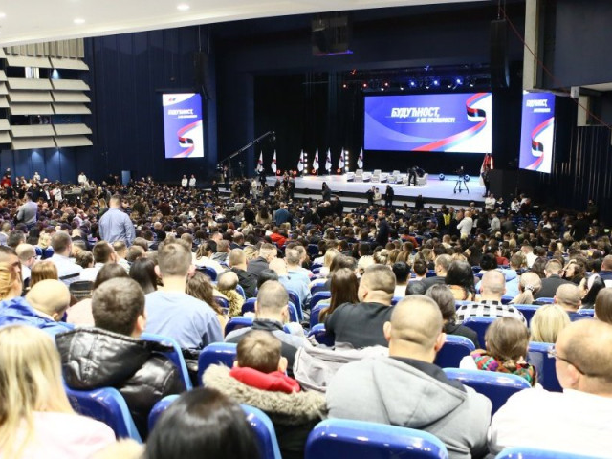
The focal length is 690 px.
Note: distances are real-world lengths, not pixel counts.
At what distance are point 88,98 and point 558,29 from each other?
20723 millimetres

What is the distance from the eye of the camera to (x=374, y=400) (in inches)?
95.8

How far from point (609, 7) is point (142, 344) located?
32.9ft

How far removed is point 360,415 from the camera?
7.98 feet

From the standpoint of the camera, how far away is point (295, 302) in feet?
19.1

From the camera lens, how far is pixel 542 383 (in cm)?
392

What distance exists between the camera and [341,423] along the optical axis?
2192 millimetres

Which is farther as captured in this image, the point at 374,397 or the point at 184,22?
the point at 184,22

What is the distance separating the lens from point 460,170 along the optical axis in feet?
83.3

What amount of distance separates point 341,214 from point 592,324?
57.3ft

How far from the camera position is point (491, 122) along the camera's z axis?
24.8 meters

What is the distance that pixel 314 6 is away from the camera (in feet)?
29.4

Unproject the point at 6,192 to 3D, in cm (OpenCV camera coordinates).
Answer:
(-849, -104, 1902)

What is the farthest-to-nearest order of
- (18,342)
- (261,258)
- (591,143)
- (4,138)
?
(4,138) > (591,143) > (261,258) > (18,342)

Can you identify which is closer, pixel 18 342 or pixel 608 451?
pixel 18 342

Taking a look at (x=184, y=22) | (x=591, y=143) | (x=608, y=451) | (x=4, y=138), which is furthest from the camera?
(x=4, y=138)

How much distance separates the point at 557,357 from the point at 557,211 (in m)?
16.4

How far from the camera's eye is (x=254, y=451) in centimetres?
143

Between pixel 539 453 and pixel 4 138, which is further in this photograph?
pixel 4 138

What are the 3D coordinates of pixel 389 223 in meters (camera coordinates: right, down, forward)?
(1.79, -0.13, 15.18)

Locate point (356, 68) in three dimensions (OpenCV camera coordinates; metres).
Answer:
(1.71, -5.55, 24.12)

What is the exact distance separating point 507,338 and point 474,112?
77.1 ft

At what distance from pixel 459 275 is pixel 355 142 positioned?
24.8 m
